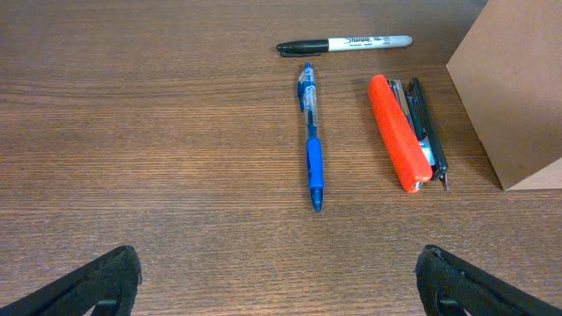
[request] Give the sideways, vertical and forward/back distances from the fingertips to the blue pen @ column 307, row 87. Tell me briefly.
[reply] Should be 0.023 m to the right, 0.018 m up and 0.183 m forward.
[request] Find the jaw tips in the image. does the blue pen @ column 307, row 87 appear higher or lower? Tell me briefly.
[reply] In the image, the blue pen @ column 307, row 87 appears higher than the jaw tips.
